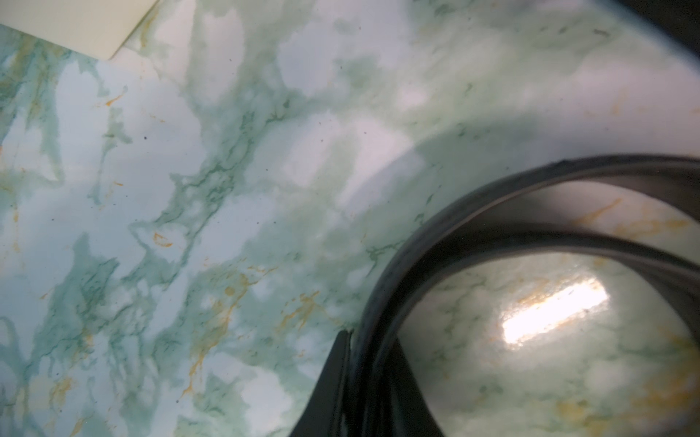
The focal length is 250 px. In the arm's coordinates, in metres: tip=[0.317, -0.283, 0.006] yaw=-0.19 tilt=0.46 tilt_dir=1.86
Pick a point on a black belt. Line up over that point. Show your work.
Black belt: pixel (365, 395)
Spot straight below the gripper: (359, 345)
Offset right in the image ≈ 0.006 m
Offset up in the image ≈ -0.002 m
Image right, in the arm's axes = (cos(yaw), sin(yaw)) = (cos(-0.19), sin(-0.19)) = (0.982, -0.189)
Image up, in the arm's axes = (-sin(yaw), cos(yaw)) = (0.189, 0.982)
Move = offset right × image right + offset up × image up = 0.006 × (0.982, -0.189) + (-0.002) × (0.189, 0.982) = (0.006, -0.003) m
New position = tip + move = (0.317, -0.283) + (0.006, -0.003) = (0.323, -0.286) m
Length of the move = √(0.006² + (-0.003)²) = 0.007 m
Lined up before moving (within 0.02 m)? 0.007 < 0.02, so yes
